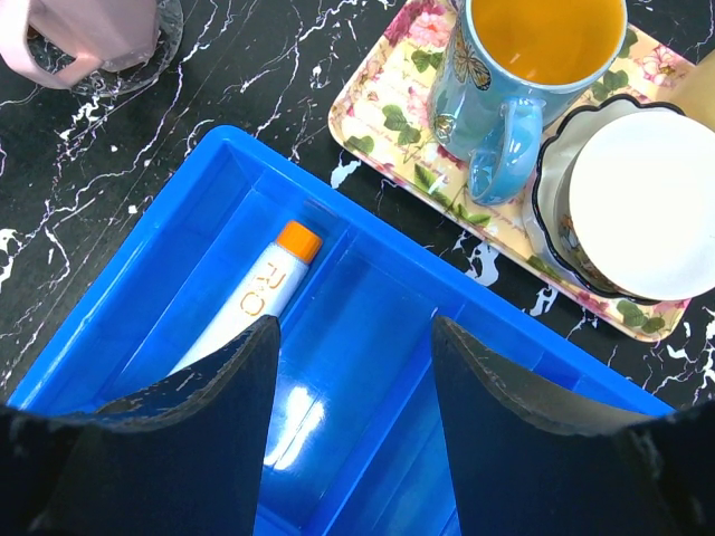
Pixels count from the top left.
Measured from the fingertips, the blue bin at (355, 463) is 0.157 metres away.
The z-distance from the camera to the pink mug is 0.271 metres.
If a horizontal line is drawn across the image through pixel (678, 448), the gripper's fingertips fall above it.
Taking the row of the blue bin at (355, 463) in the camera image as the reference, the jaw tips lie above it.
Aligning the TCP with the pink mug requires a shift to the left.
